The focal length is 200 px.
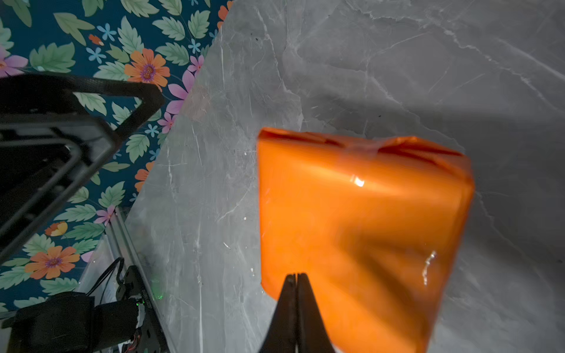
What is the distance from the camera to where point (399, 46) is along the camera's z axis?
0.25 m

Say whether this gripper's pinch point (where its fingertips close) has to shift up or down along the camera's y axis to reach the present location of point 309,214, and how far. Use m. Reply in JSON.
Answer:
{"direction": "up", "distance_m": 0.023}

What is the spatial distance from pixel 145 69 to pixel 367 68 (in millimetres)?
550

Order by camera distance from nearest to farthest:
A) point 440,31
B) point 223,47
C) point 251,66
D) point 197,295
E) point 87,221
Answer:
point 440,31
point 197,295
point 251,66
point 223,47
point 87,221

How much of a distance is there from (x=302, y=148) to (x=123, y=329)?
0.45 metres

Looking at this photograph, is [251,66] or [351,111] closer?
[351,111]

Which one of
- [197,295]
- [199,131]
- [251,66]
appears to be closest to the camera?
[197,295]

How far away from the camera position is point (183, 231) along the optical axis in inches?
14.97

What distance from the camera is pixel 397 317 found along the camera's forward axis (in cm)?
10.7

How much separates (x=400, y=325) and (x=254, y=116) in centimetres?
33.3

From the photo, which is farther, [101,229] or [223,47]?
[101,229]

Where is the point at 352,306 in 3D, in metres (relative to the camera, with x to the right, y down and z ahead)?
(0.034, 0.079, 0.121)

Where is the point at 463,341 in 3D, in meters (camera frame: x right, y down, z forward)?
(0.136, 0.132, 0.160)

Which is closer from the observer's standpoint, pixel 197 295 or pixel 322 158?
pixel 322 158

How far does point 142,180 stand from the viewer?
586 millimetres

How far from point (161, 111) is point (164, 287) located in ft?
1.42

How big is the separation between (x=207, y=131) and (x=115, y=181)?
34.6cm

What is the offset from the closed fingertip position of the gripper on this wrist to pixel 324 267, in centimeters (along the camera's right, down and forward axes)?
(1.9, 1.0, 3.7)

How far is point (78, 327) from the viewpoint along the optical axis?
0.29 m

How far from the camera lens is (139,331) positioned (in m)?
0.35

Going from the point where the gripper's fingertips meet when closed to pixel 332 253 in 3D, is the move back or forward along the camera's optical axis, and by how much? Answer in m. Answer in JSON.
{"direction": "forward", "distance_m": 0.031}

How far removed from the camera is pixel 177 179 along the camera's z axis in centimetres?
43.8

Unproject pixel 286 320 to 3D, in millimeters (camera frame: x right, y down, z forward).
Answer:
(-4, 50, 70)

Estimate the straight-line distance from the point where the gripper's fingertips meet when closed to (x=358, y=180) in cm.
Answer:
5.9

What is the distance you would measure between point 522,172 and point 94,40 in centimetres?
73.1

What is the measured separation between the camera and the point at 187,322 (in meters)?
0.32

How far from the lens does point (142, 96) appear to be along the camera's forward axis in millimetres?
152
